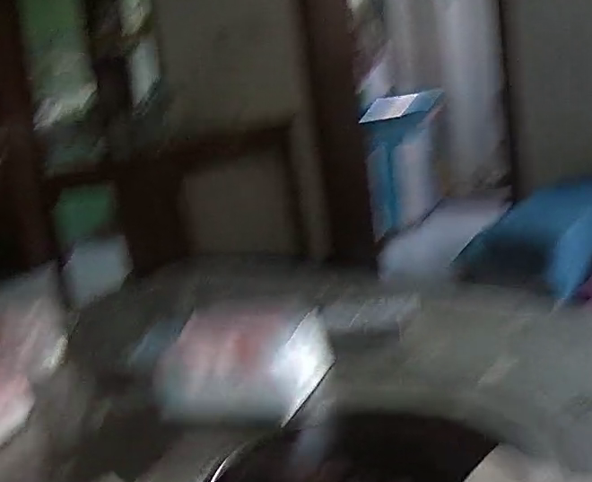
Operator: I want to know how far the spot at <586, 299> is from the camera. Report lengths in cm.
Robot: Looks like 134.2 cm.
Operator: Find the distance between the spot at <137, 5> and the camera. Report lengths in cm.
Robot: Close to 339.0 cm.
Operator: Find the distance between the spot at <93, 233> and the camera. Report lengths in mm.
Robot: Approximately 4041 mm.
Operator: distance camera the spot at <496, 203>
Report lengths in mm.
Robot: Approximately 3930 mm.
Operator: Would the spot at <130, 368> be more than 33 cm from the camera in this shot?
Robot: yes
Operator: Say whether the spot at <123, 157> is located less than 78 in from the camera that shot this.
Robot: no
